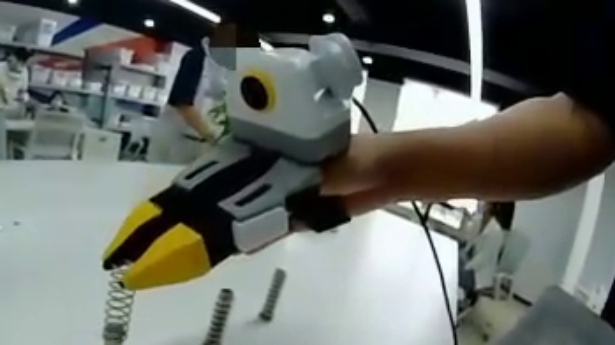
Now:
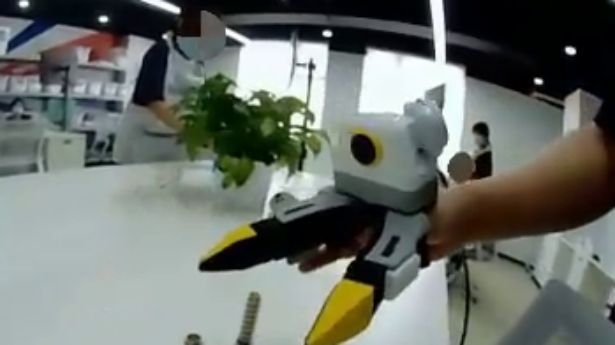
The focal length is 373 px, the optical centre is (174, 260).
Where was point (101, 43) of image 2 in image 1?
[144, 47]
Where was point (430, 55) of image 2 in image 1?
[467, 90]
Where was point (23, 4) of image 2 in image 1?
[72, 0]
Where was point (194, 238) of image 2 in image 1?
hidden
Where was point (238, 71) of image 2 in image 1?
hidden
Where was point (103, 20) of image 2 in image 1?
[148, 24]
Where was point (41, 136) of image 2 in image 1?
[77, 130]
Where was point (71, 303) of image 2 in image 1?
hidden
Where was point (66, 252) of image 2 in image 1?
[105, 227]
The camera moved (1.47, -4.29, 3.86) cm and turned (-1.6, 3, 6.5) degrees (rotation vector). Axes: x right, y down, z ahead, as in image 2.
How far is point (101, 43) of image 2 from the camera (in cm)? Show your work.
Match in image 1: (144, 47)
Lens distortion: too large to triangulate
Estimated depth ≈ 506.5 cm
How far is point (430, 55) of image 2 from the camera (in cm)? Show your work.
Match in image 1: (467, 90)
Lens distortion: too large to triangulate
Estimated depth ≈ 369.0 cm
